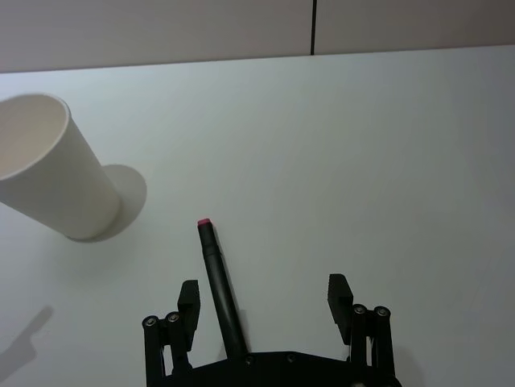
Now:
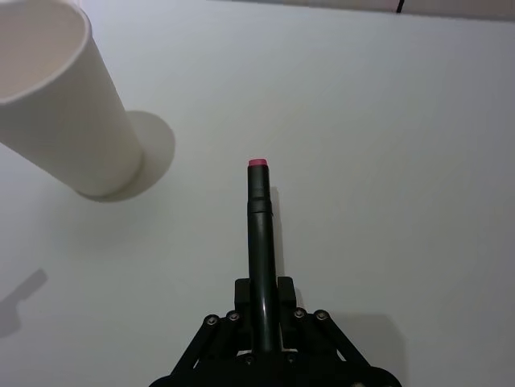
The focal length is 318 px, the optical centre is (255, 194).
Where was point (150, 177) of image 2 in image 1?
[128, 218]
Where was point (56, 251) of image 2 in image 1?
[57, 290]
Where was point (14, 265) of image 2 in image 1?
[23, 307]
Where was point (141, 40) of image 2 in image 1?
[108, 107]
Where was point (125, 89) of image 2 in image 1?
[100, 149]
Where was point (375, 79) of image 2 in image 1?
[301, 112]
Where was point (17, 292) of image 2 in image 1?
[27, 329]
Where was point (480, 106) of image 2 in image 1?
[384, 122]
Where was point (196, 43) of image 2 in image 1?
[155, 102]
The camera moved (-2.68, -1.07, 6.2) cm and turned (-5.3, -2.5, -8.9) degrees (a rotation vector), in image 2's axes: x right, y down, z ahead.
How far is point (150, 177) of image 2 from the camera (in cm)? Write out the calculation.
Same point in image 1: (128, 218)
Lens distortion: small
Without the rotation = (128, 218) rotated by (5.3, 2.5, 8.9) degrees = (144, 170)
Disparity in y = 170 - 177 = -7 px, too small to triangulate
Depth by eye ≈ 25.9 cm
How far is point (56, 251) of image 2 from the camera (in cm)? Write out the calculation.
Same point in image 1: (57, 290)
Lens distortion: small
Without the rotation = (57, 290) rotated by (5.3, 2.5, 8.9) degrees = (70, 228)
Disparity in y = 228 - 251 = -23 px
Pixels from centre = 228 - 194 = 34 px
Depth = (focal length · move down - pixels from centre · move ahead) / disparity = (318 · (-1.07) - 34 · 6.2) / (-23) = (-340.26 - 210.8) / (-23) = -551.06 / (-23) = 24.0 cm
